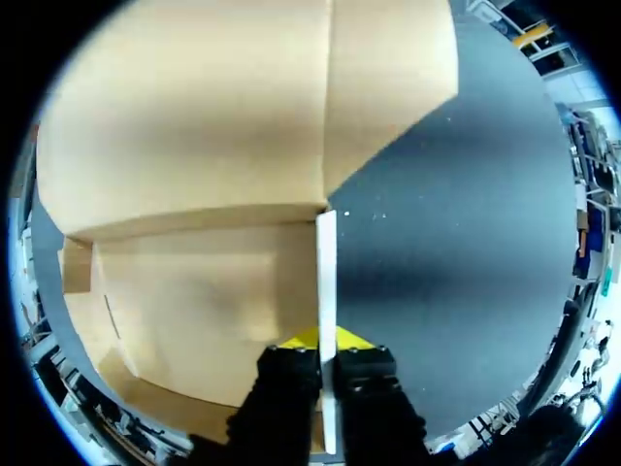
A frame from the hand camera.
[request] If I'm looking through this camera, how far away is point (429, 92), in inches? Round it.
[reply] 4 inches
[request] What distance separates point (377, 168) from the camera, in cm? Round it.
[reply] 10 centimeters
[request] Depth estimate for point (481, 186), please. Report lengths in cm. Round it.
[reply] 11 centimeters
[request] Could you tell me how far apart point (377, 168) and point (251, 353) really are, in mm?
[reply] 130 millimeters
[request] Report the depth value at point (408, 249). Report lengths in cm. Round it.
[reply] 11 centimeters
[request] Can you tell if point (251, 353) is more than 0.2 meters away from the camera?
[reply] no
